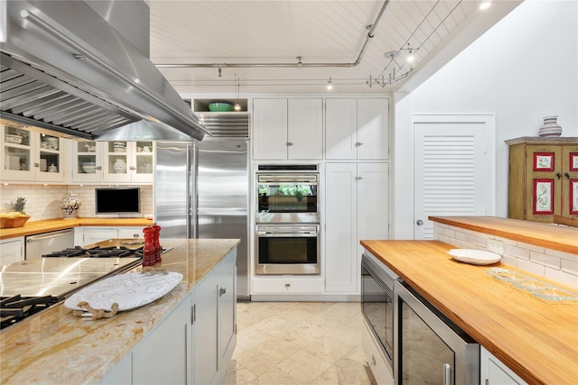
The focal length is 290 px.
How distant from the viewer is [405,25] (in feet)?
7.03

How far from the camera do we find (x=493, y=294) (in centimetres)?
119

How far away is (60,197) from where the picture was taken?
4125mm

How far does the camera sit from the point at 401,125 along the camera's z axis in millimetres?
3461

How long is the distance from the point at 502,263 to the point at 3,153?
4.62m

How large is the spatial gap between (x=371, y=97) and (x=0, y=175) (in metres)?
4.21

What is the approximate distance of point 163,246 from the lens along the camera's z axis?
7.22 feet

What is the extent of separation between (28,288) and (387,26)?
8.74 ft

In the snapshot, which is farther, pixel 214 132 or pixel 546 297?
pixel 214 132

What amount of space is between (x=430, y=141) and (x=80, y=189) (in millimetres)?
4900

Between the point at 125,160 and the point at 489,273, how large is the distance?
4.29 meters

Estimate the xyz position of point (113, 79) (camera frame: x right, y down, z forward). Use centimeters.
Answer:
(-68, -44, 112)

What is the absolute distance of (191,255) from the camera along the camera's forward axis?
6.23 feet

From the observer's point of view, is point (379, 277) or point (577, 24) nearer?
point (379, 277)

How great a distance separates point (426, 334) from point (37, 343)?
1380 millimetres

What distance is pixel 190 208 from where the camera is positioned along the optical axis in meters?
3.50

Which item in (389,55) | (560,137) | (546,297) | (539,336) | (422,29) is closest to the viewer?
(539,336)

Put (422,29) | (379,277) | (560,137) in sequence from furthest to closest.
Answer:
(560,137)
(422,29)
(379,277)

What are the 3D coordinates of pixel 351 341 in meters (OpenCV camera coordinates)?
(0.58, 1.37, 2.64)

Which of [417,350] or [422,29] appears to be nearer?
[417,350]

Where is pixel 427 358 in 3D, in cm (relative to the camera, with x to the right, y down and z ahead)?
(60, 72, 125)

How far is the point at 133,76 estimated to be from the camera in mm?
1200

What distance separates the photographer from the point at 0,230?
294cm
